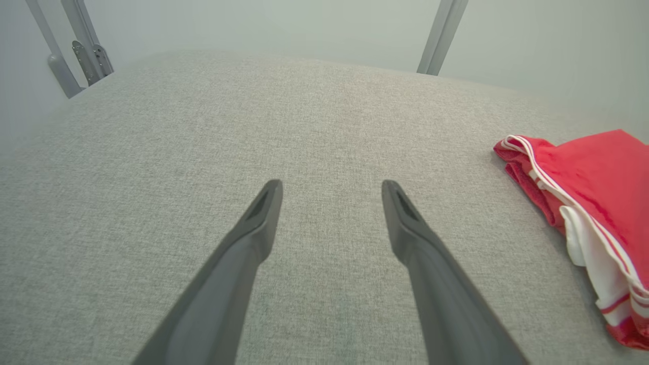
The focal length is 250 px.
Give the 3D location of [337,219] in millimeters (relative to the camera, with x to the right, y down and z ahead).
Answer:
(10, 31, 179)

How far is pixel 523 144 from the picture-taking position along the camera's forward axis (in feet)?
0.710

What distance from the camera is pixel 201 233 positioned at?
16.2cm

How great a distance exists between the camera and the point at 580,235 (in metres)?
0.166

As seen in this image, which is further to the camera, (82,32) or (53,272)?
(82,32)

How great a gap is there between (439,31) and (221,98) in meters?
0.640

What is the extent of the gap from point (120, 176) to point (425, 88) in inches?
14.06

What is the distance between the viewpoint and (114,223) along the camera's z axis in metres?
0.159

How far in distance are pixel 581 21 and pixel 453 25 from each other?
35.8 centimetres

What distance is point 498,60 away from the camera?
70.6cm

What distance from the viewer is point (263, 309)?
0.456ft

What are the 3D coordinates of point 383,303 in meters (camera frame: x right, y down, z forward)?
(0.036, 0.076, 0.148)

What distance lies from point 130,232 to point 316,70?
295 millimetres

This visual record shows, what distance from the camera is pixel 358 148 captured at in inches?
9.15

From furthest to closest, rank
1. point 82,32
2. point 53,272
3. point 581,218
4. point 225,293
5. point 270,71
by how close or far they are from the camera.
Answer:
point 82,32, point 270,71, point 581,218, point 53,272, point 225,293

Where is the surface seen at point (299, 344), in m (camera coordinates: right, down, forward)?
(-0.013, 0.090, 0.132)

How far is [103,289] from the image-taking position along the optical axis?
13.4 cm

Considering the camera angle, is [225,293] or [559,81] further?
[559,81]

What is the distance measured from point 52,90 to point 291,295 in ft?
2.639

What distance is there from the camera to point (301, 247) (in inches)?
6.43

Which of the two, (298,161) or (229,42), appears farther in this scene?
(229,42)

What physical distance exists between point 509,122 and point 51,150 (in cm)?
46.9

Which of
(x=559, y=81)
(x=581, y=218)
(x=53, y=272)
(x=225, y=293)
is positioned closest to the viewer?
(x=225, y=293)
